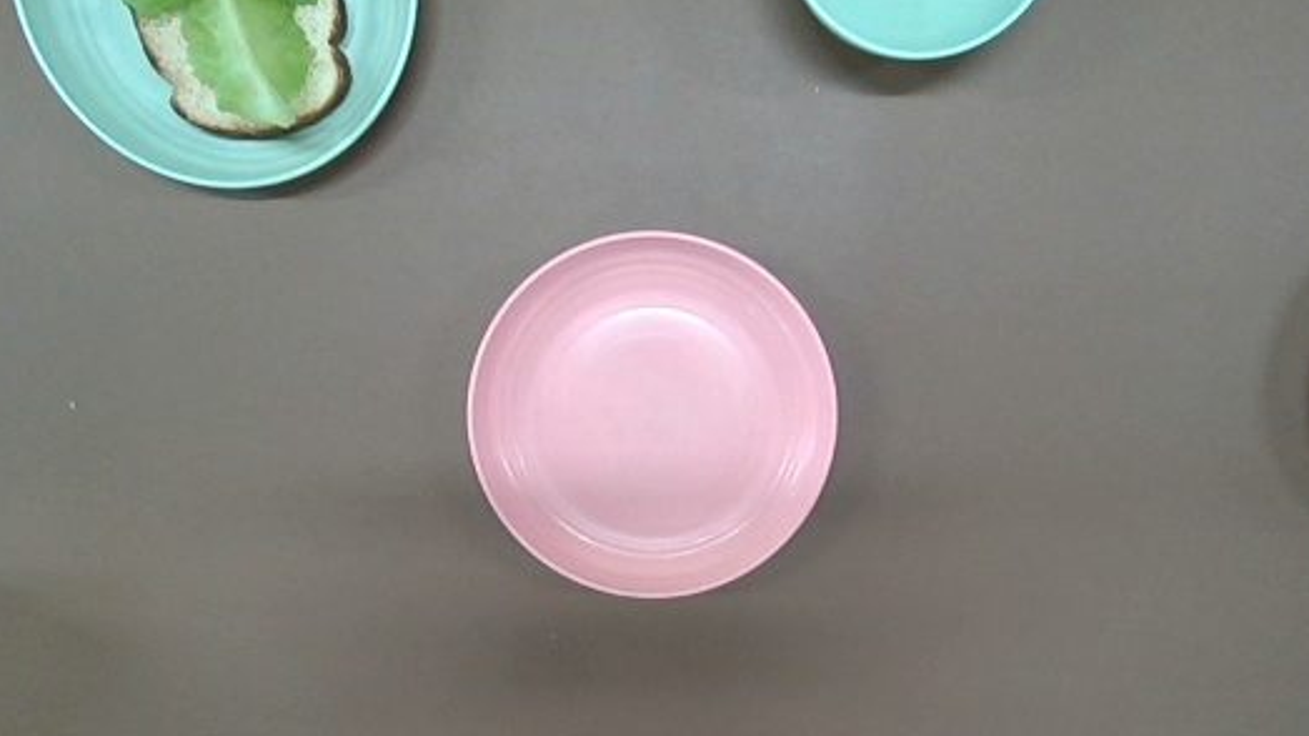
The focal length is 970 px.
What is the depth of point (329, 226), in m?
0.521
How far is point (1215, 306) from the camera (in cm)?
52.7
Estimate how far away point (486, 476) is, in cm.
52.4
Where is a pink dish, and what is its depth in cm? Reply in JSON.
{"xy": [654, 414], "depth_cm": 53.9}
